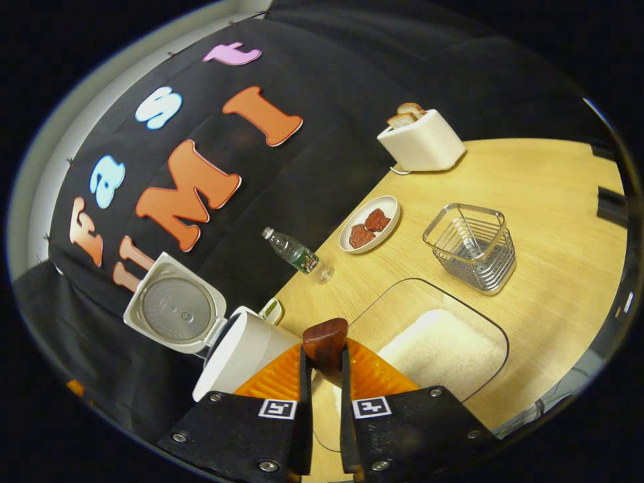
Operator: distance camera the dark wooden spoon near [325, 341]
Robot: Maybe 11.0 cm.
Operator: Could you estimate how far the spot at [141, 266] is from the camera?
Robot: Roughly 66.9 cm from the viewpoint.
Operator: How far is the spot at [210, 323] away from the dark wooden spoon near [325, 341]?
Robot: Estimated: 51.0 cm.
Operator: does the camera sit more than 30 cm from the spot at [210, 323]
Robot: Yes.
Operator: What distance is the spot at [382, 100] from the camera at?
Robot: Around 66.6 cm.
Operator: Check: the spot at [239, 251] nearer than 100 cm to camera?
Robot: Yes.
